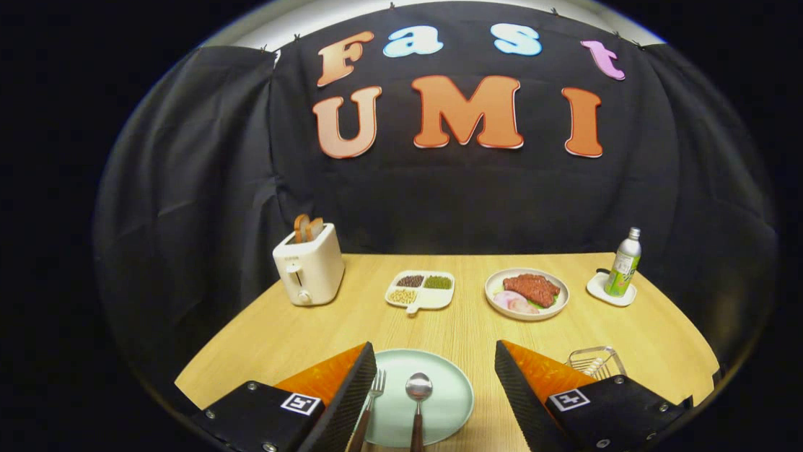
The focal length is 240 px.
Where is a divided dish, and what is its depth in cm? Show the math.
Position in the image: (420, 292)
Edges: (387, 291), (454, 291)
Size in the image = 454 − 387 = 67 px
Physical size ≈ 15.9 cm
Depth = focal length × physical size / size in the image = 240 × 15.9 / 67 = 57.0 cm
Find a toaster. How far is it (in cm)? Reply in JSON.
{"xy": [309, 268], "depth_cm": 46.4}
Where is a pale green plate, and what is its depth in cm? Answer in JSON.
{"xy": [446, 398], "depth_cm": 27.0}
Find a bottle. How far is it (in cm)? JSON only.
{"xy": [624, 263], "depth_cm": 40.6}
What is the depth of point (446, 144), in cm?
69.3
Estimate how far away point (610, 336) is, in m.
0.336
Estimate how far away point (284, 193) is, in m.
0.855
